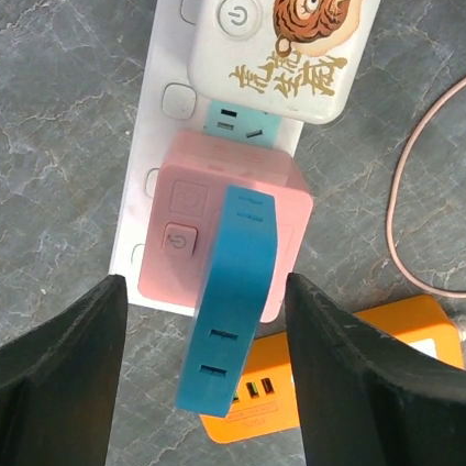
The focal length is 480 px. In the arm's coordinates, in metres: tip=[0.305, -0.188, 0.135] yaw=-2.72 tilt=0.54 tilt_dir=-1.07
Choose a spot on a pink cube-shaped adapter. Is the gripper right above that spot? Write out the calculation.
Pink cube-shaped adapter: at (188, 198)
Where the gripper would land: (204, 285)
Error right in the picture: about -0.008 m
Error up in the picture: about 0.018 m
Picture right, in the arm's axes = (cos(yaw), sin(yaw)) = (cos(-2.72), sin(-2.72)) = (-0.912, -0.409)
Picture up, in the arm's axes = (-sin(yaw), cos(yaw)) = (0.409, -0.912)
Move = error right * picture right + error up * picture up = -0.008 * (-0.912, -0.409) + 0.018 * (0.409, -0.912) = (0.015, -0.013) m
Goal = tip + move = (0.305, -0.188) + (0.015, -0.013) = (0.320, -0.201) m
Length of the move = sqrt(0.015^2 + (-0.013)^2) = 0.01985 m
Lined up (within 0.02 m)? 0.01985 < 0.02, so yes
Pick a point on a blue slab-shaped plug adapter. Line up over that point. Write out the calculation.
Blue slab-shaped plug adapter: at (231, 291)
Where the gripper would land: (204, 285)
Error right in the picture: about 0.008 m
Error up in the picture: about 0.011 m
Picture right, in the arm's axes = (cos(yaw), sin(yaw)) = (cos(-2.72), sin(-2.72)) = (-0.912, -0.409)
Picture up, in the arm's axes = (-sin(yaw), cos(yaw)) = (0.409, -0.912)
Move = error right * picture right + error up * picture up = 0.008 * (-0.912, -0.409) + 0.011 * (0.409, -0.912) = (-0.003, -0.013) m
Goal = tip + move = (0.305, -0.188) + (-0.003, -0.013) = (0.302, -0.201) m
Length of the move = sqrt((-0.003)^2 + (-0.013)^2) = 0.013 m
Lined up before the move (within 0.02 m)? 0.013 < 0.02, so yes
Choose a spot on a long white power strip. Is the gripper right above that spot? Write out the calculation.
Long white power strip: at (162, 104)
Where the gripper would land: (204, 285)
Error right in the picture: about -0.025 m
Error up in the picture: about 0.047 m
Picture right, in the arm's axes = (cos(yaw), sin(yaw)) = (cos(-2.72), sin(-2.72)) = (-0.912, -0.409)
Picture up, in the arm's axes = (-sin(yaw), cos(yaw)) = (0.409, -0.912)
Move = error right * picture right + error up * picture up = -0.025 * (-0.912, -0.409) + 0.047 * (0.409, -0.912) = (0.042, -0.033) m
Goal = tip + move = (0.305, -0.188) + (0.042, -0.033) = (0.347, -0.221) m
Length of the move = sqrt(0.042^2 + (-0.033)^2) = 0.053 m
Lined up (within 0.02 m)? 0.053 >= 0.02, so no
